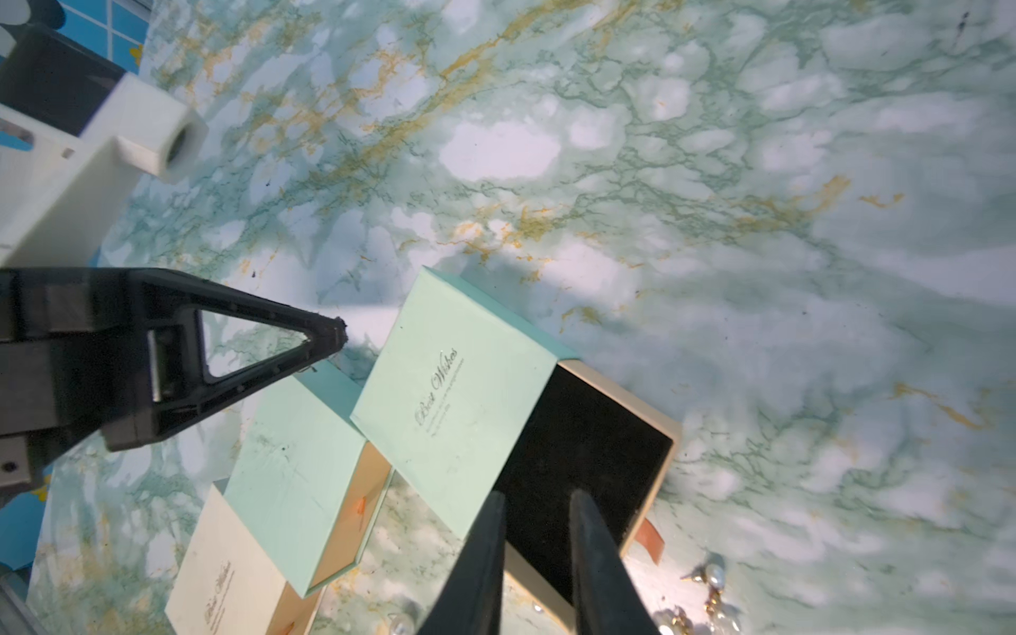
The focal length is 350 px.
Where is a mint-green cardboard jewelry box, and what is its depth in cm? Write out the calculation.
Position in the image: (308, 481)
Endpoints: (260, 401), (366, 541)
Span in the image = √((366 − 260)² + (541 − 401)²) = 176 px
Physical span ≈ 10.6 cm
Distance = focal length × physical span ÷ span in the image = 350 × 10.6 ÷ 176 = 21.1 cm
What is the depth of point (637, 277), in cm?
18.0
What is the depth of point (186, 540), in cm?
29.5
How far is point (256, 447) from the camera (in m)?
0.223
